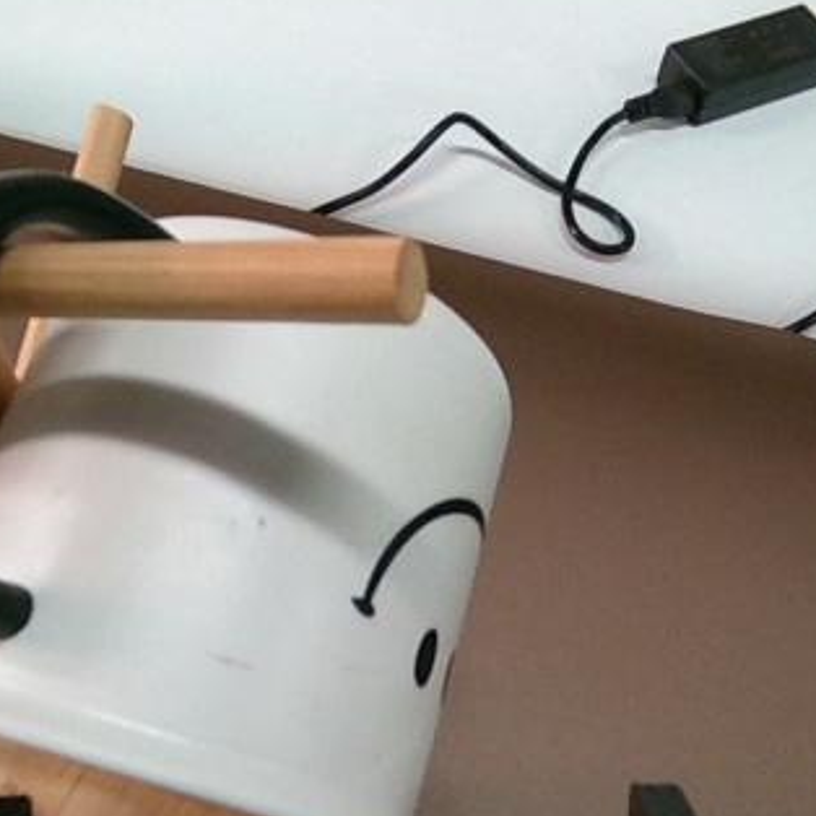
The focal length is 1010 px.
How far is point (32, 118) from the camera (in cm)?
58.0
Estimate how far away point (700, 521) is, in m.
0.469
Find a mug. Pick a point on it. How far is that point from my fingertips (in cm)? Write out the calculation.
Where the fingertips would meet: at (337, 812), depth ≈ 16.4 cm
Mug: at (198, 578), depth ≈ 13.7 cm
Forward = object depth - fingertip depth = 13.7 - 16.4 = -2.7 cm
Right of the fingertips ≈ -1.7 cm
Down from the fingertips ≈ -4.2 cm
Straight-line distance = sqrt(forward^2 + right^2 + down^2) = sqrt((-2.7)^2 + (-1.7)^2 + (-4.2)^2) = 5.3 cm
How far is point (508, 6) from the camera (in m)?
0.655
